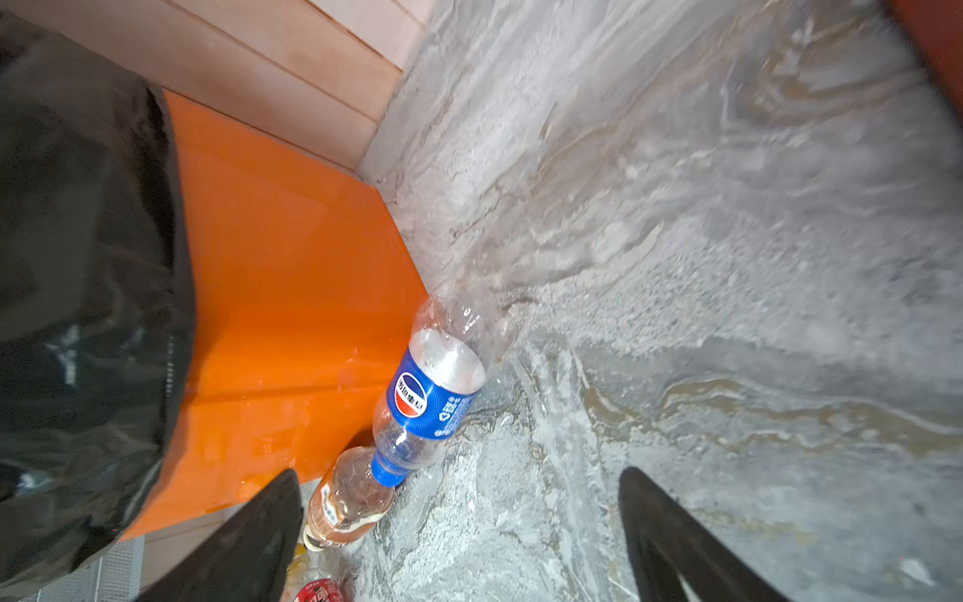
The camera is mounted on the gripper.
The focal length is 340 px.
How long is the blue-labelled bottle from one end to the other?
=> Roughly 156 mm at its longest.
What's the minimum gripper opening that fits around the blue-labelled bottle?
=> I'd estimate 51 mm.
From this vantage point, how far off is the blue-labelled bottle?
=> It's about 202 mm away.
